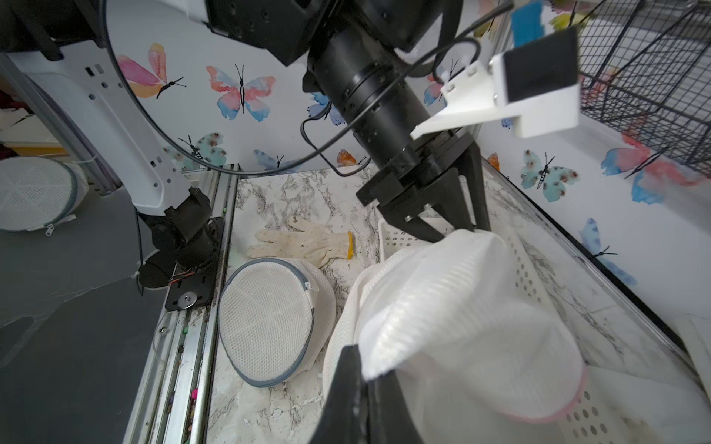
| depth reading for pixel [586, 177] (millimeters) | 531 |
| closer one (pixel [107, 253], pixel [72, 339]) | pixel [72, 339] |
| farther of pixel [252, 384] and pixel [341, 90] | pixel [252, 384] |
